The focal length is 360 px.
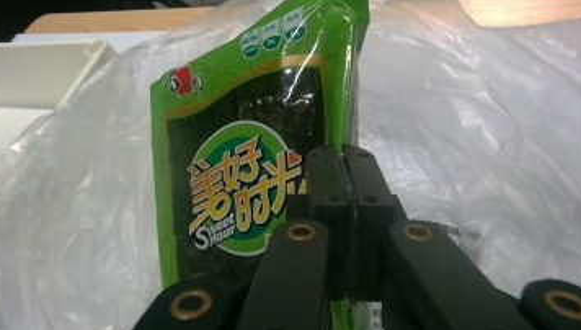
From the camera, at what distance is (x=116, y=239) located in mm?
208

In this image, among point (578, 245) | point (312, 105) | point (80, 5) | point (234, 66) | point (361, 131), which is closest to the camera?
point (312, 105)

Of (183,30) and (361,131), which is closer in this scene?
(183,30)

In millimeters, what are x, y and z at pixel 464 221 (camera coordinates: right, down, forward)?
(102, 33, 203)

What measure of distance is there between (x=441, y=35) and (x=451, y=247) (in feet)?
0.533

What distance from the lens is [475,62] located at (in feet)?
0.629

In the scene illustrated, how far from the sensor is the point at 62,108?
0.665 ft

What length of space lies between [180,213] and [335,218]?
4.07 inches

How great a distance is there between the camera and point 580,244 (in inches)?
7.09

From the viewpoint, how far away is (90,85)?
0.204m

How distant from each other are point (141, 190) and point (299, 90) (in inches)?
5.71

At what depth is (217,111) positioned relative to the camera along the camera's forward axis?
0.481 ft

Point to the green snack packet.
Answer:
[243,162]

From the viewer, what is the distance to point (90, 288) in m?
0.194

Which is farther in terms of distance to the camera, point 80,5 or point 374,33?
point 80,5

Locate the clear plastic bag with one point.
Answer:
(516, 138)

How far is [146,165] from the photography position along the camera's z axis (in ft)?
0.731

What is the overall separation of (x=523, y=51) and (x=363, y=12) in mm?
190

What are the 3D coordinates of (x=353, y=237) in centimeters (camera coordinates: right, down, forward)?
(1.4, 1.6, 7.9)
